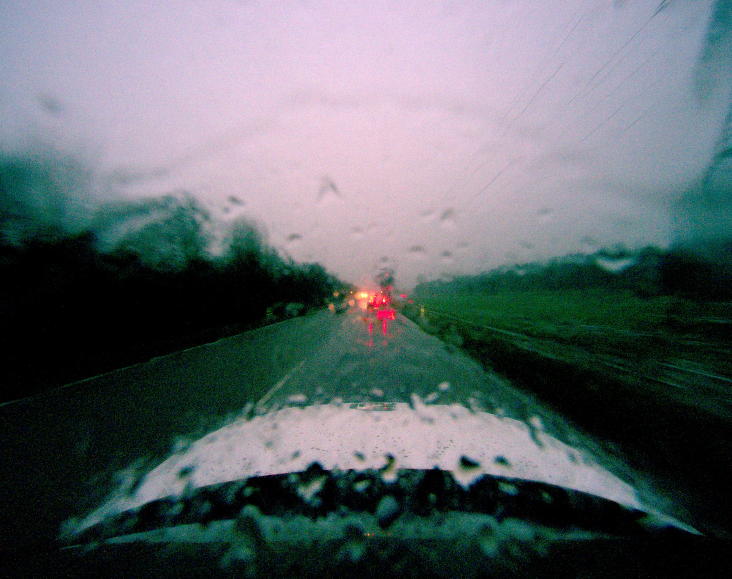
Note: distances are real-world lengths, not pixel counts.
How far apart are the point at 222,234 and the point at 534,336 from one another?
21797 millimetres

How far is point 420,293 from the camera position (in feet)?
57.4

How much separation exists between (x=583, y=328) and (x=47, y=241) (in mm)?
27096

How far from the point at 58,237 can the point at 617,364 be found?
1864cm

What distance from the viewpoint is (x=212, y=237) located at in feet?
77.9

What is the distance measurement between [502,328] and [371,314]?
9.91 m

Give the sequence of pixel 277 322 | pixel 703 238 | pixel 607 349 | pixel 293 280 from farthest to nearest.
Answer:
pixel 293 280 → pixel 703 238 → pixel 277 322 → pixel 607 349

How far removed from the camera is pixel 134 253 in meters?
12.1

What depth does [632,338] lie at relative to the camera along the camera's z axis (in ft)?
44.4

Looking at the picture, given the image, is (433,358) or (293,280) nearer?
(433,358)

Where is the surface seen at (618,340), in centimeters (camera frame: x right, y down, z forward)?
(1157, 231, 1303)

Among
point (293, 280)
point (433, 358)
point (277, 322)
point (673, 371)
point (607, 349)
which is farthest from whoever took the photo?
point (293, 280)

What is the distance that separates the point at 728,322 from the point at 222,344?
32.4 m

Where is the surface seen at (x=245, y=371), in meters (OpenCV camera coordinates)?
(-2.54, 1.70, 6.10)

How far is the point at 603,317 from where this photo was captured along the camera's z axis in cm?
2756

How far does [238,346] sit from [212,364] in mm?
2226

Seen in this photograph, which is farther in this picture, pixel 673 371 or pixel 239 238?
pixel 239 238

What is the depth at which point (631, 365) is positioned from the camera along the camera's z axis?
358 inches

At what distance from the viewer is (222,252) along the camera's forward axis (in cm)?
2121

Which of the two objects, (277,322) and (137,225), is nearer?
(137,225)

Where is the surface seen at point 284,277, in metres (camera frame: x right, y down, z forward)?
(-9.56, -1.43, 34.19)

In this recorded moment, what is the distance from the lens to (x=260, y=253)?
23748 mm

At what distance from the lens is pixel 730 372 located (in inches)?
314
